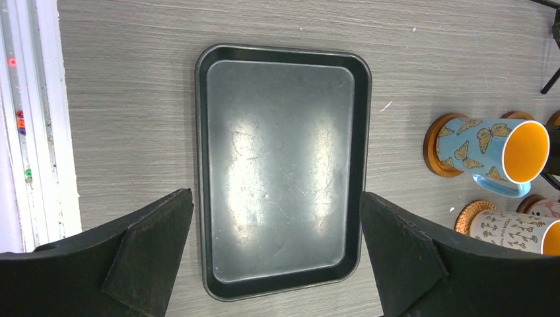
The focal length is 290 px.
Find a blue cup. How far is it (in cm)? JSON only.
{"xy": [496, 148], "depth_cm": 36.9}
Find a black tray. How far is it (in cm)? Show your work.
Position in the image: (282, 97)
Edges: (282, 48), (282, 290)
Span in pixels = 290 - 48 = 242 px
Physical span ≈ 34.3 cm
Depth = focal length × physical span / span in pixels = 290 × 34.3 / 242 = 41.1 cm
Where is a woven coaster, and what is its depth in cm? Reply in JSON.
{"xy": [477, 206], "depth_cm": 53.1}
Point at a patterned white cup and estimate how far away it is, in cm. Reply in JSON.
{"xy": [516, 230], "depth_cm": 44.4}
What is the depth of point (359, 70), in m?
0.404
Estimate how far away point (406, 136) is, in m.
0.464
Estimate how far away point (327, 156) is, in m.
0.429
